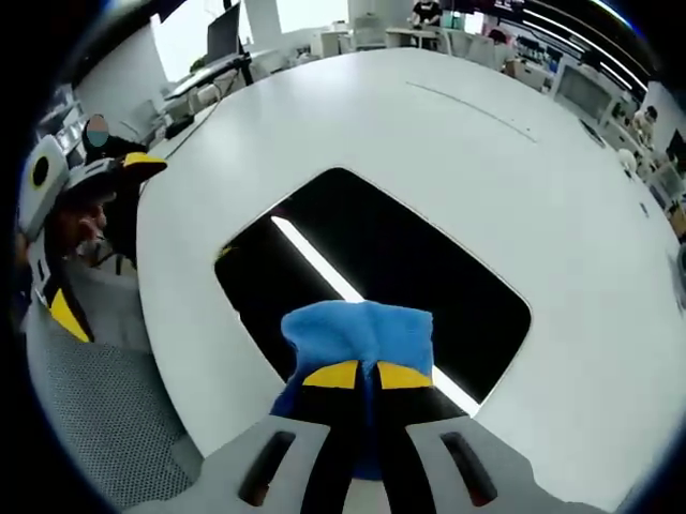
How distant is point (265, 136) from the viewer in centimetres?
28.0

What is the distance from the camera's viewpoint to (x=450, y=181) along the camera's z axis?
8.17 inches

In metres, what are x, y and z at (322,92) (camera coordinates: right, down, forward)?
(-0.071, -0.335, 0.356)

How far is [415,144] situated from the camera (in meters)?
0.241

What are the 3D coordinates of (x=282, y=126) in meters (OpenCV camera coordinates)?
(-0.115, -0.206, 0.290)

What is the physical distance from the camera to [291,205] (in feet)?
0.648

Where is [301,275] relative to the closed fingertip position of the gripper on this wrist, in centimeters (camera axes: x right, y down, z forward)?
(-5.2, -4.5, 3.5)

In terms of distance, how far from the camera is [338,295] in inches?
6.04

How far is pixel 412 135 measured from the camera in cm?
25.1

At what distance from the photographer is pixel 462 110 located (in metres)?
0.296

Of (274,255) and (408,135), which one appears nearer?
(274,255)

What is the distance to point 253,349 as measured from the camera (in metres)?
0.143

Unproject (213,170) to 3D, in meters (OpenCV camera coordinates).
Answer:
(-0.203, -0.128, 0.255)

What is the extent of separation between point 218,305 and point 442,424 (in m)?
0.178

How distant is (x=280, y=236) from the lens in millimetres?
181

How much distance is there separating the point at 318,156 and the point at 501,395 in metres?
0.286

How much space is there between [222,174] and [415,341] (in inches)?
11.59

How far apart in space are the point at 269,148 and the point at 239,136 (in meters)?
0.100

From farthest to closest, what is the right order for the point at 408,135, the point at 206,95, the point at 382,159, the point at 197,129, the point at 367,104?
the point at 206,95, the point at 197,129, the point at 367,104, the point at 408,135, the point at 382,159

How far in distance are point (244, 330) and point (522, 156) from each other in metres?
0.382

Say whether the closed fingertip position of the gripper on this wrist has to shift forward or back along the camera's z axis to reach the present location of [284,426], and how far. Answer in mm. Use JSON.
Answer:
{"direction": "back", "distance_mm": 73}

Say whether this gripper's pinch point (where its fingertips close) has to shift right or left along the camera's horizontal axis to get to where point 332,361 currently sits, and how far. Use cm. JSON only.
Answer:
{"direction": "left", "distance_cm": 2.5}

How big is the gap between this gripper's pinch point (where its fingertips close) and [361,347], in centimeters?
1.5

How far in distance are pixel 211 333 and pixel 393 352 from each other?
0.464 feet

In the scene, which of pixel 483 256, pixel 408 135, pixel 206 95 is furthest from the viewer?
pixel 206 95

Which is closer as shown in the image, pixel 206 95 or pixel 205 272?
pixel 205 272

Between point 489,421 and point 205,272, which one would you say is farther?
point 205,272
